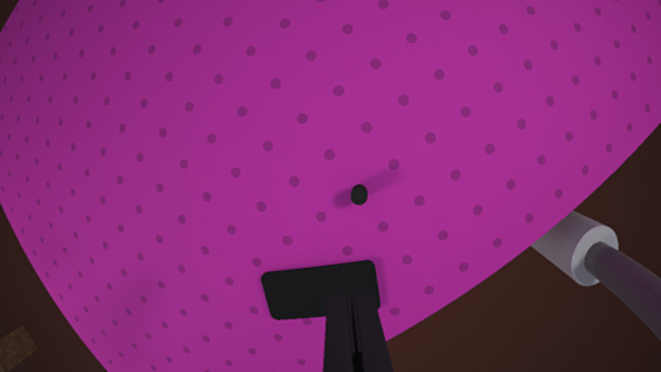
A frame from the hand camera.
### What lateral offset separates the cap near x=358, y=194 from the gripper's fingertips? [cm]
3.0 cm right

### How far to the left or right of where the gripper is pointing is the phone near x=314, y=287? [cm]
2.1 cm left

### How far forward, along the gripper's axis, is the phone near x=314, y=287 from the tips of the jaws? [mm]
232 mm

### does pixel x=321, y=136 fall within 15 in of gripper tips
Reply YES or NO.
YES

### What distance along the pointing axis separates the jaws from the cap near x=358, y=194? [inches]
9.4 in

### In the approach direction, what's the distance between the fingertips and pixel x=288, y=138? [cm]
29.5 cm

